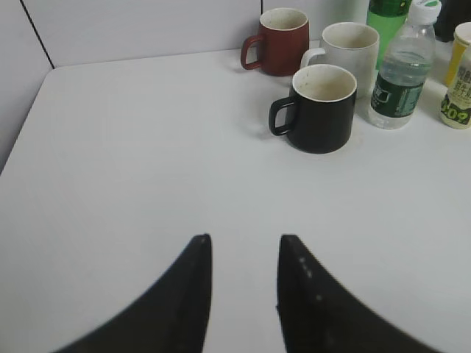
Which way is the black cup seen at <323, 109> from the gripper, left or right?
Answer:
Right.
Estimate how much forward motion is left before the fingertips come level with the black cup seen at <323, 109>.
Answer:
329 mm.
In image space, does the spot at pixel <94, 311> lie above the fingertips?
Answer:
No.
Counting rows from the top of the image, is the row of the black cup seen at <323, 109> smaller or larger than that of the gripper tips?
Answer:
Smaller.
